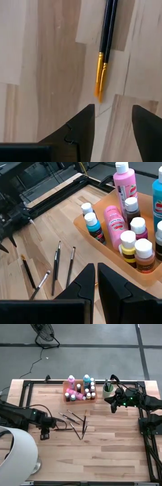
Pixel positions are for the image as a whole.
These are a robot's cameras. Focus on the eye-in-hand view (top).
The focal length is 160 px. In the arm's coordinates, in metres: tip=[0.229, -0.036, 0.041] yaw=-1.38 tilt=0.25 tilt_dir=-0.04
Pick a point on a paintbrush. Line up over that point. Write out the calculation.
Paintbrush: pixel (103, 53)
Spot straight below the gripper: (108, 103)
Gap right in the image ≈ -0.005 m
Gap up in the image ≈ 0.046 m
Image right, in the arm's axes = (cos(yaw), sin(yaw)) = (cos(-1.38), sin(-1.38)) = (0.190, -0.982)
Image up, in the arm's axes = (-sin(yaw), cos(yaw)) = (0.982, 0.190)
Move = gap right × image right + gap up × image up = -0.005 × (0.190, -0.982) + 0.046 × (0.982, 0.190) = (0.044, 0.014) m
New position = tip + move = (0.229, -0.036) + (0.044, 0.014) = (0.273, -0.022) m
Length of the move = √(0.044² + 0.014²) = 0.046 m
Already lined up (within 0.02 m)? 0.046 ≥ 0.02, so no
